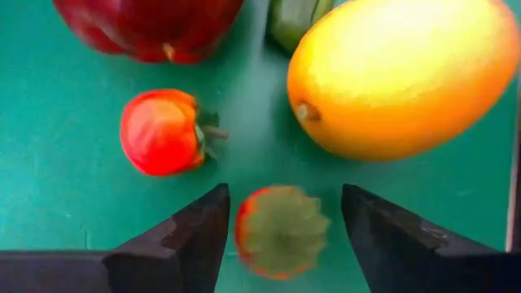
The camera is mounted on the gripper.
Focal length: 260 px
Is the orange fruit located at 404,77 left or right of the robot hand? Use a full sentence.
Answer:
From the hand's current position, the orange fruit located at 404,77 is to the right.
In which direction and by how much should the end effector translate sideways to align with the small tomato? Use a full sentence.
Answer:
Taken left-right from the claw, the small tomato is located 4 mm left.
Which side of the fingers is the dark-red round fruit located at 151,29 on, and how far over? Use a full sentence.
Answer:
Compared with the fingertips, the dark-red round fruit located at 151,29 sits off to the side by 40 mm left.
